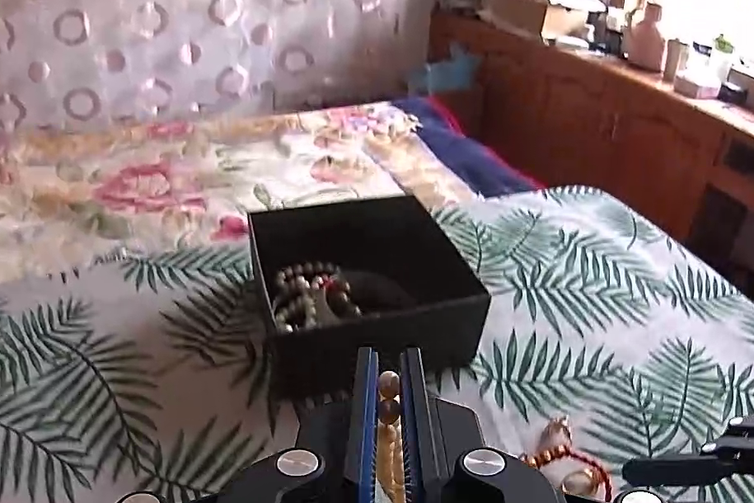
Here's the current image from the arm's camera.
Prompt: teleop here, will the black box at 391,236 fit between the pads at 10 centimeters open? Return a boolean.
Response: False

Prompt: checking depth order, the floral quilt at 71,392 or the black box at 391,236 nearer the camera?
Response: The floral quilt

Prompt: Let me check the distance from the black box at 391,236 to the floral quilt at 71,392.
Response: 258 millimeters

